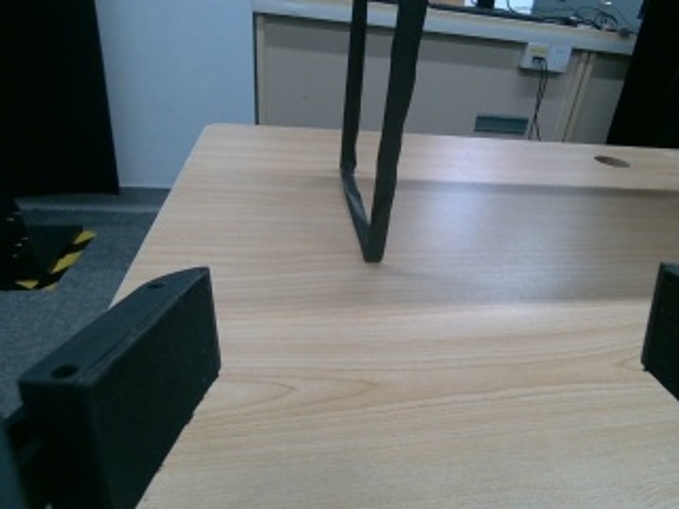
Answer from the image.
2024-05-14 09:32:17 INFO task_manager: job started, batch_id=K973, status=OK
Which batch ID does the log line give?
The batch ID in the log line is K973.

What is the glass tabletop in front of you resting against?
The tabletop looks like wood, not glass.

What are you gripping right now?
Nothing, the gripper is empty.

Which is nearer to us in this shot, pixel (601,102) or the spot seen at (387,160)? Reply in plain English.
The spot seen at (387,160) is closer.

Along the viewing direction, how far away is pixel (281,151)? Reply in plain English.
Estimated at 55.7 centimeters.

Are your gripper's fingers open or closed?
The gripper's fingers are wide open.

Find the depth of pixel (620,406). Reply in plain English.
About 22.5 centimeters from the camera.

